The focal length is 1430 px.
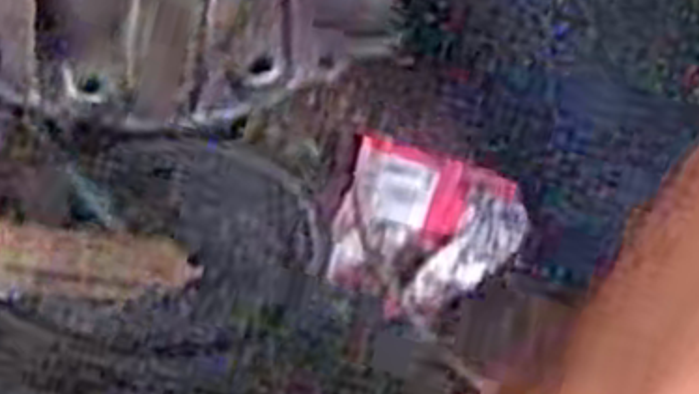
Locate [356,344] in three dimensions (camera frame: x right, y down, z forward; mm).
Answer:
(4, 83, 805)

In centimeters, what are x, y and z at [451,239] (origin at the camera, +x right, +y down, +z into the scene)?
(5.8, 2.5, 81.8)

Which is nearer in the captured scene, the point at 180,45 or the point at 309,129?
the point at 180,45

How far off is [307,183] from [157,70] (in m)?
0.123

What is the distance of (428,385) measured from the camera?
78.9cm

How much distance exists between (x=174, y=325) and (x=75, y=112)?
0.135 meters

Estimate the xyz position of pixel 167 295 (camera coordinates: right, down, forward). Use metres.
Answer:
(-0.105, 0.057, 0.814)

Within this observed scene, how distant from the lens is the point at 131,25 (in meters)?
0.747

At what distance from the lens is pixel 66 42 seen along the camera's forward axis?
75.4 centimetres

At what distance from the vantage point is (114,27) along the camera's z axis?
0.748m

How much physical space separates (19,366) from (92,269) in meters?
0.070

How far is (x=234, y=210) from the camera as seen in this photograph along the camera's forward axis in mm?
829

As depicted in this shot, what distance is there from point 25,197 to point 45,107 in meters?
0.053

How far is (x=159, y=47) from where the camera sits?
2.484ft

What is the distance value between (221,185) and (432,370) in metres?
0.164

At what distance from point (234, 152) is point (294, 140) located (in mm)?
36

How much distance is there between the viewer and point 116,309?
80.6 centimetres

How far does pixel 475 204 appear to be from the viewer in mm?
821

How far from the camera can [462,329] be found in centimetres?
79.8
